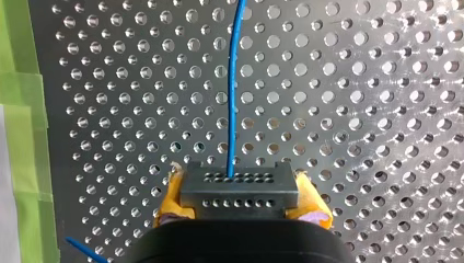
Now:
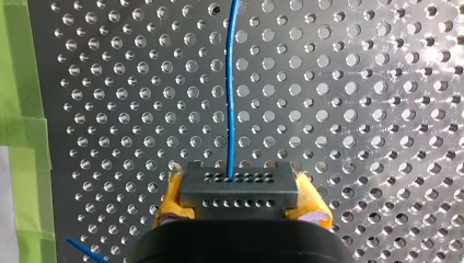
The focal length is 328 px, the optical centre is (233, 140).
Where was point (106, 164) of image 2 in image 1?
[107, 146]
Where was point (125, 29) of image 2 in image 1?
[125, 5]
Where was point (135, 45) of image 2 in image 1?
[135, 22]
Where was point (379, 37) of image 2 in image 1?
[388, 15]
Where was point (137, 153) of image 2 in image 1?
[138, 135]
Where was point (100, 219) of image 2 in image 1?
[101, 201]
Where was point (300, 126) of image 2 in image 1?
[305, 108]
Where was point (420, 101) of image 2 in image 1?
[429, 82]
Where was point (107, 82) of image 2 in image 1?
[107, 61]
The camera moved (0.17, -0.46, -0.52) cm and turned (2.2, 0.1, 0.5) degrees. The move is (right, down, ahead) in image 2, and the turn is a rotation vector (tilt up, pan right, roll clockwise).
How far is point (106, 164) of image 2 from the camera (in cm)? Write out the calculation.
Match in image 1: (107, 146)
Lens distortion: small
Without the rotation = (107, 146) rotated by (-2.2, -0.1, -0.5) degrees = (106, 160)
Parallax in y = 160 - 164 = -4 px, too small to triangulate
Estimated depth ≈ 28.5 cm
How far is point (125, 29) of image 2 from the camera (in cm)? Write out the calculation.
Match in image 1: (125, 5)
Lens distortion: small
Without the rotation = (125, 5) rotated by (-2.2, -0.1, -0.5) degrees = (125, 20)
Parallax in y = 20 - 29 = -9 px, too small to triangulate
Estimated depth ≈ 26.0 cm
